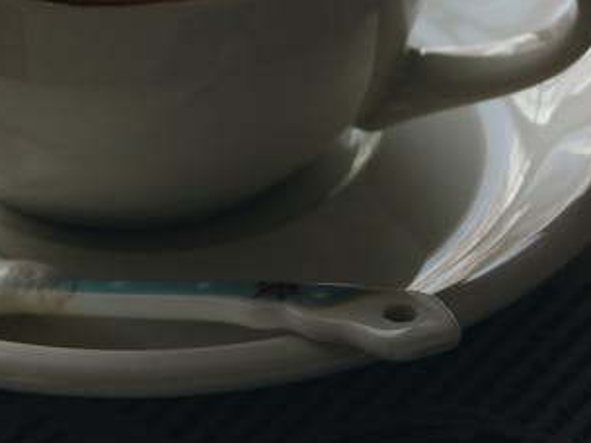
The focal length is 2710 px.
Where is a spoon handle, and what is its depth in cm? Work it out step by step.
Location: (279, 309)
Edges: (49, 285), (459, 328)
Size in pixels = sqrt((459 - 49)^2 + (328 - 285)^2) = 412 px
True size ≈ 6.1 cm
Depth = focal length * true size / size in pixels = 2710 * 6.1 / 412 = 40.1 cm
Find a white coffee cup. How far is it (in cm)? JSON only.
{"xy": [186, 59], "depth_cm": 40.9}
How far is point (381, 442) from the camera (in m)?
0.42
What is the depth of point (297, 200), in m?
0.46
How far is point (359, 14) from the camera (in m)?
0.42
